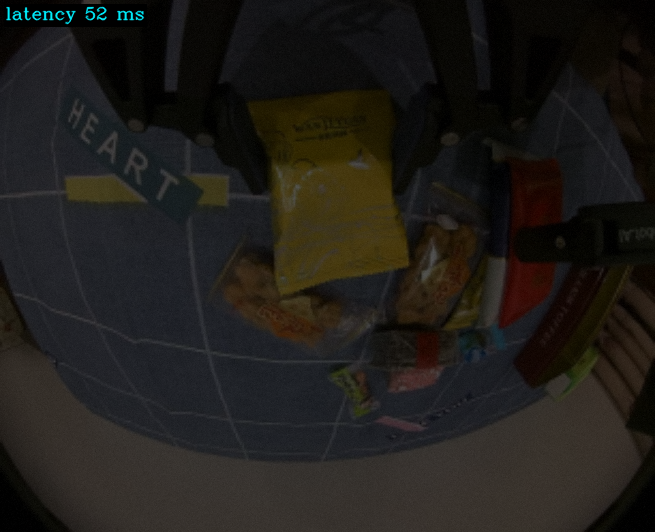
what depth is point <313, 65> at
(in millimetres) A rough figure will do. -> 97 mm
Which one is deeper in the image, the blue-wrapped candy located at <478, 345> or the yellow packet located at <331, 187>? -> the blue-wrapped candy
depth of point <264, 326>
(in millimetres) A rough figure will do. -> 143 mm
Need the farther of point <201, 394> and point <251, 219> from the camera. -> point <201, 394>
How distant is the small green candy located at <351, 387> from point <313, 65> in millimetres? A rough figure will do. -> 231 mm
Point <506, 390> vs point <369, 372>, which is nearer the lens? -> point <369, 372>
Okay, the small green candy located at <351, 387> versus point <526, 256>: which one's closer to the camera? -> point <526, 256>
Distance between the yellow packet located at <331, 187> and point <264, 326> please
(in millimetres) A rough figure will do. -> 90 mm
